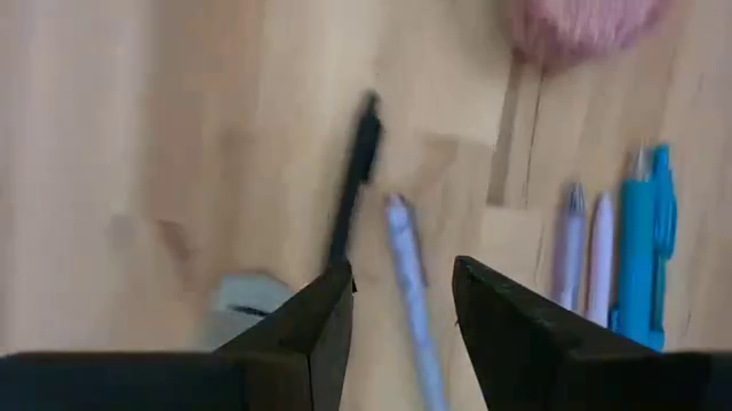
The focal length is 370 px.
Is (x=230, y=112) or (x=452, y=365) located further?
(x=452, y=365)

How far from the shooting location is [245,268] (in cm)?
17.7

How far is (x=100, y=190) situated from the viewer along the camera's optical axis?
0.165 meters

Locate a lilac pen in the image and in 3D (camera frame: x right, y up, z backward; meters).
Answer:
(411,298), at (0.021, -0.045, -0.183)

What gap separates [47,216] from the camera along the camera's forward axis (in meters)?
0.164

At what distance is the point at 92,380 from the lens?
35mm

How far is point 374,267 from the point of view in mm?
184

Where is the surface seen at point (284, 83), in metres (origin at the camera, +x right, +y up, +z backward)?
(-0.038, 0.056, -0.167)

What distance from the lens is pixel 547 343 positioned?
2.37 inches

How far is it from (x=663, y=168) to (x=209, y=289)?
233 millimetres

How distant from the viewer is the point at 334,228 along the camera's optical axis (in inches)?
7.03

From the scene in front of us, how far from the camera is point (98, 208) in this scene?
16.6 centimetres

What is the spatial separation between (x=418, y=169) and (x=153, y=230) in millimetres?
127

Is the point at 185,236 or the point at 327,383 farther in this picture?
the point at 185,236

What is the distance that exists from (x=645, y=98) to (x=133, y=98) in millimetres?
246

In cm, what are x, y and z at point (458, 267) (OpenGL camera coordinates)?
(2.4, -1.6, -9.9)

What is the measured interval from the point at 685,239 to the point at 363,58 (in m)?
0.200

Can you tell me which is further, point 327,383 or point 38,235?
point 38,235
